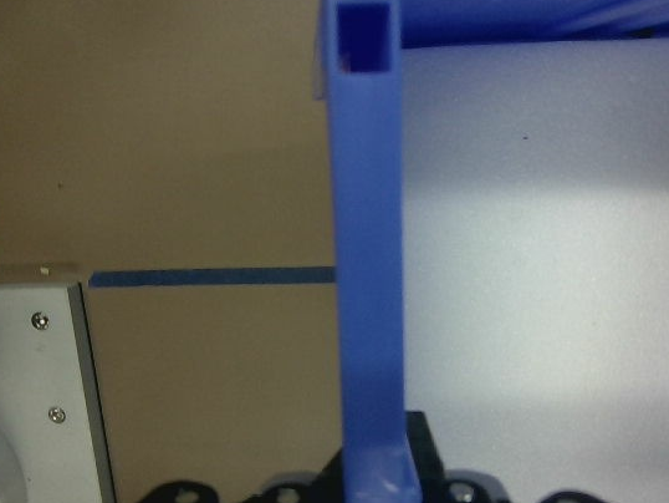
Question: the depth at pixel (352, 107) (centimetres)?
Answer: 8.9

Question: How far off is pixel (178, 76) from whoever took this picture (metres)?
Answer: 0.315

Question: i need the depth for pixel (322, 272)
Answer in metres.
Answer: 0.331

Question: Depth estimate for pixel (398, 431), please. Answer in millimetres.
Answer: 104

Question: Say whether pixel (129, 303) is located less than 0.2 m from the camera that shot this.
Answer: no

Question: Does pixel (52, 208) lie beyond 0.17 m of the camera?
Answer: yes

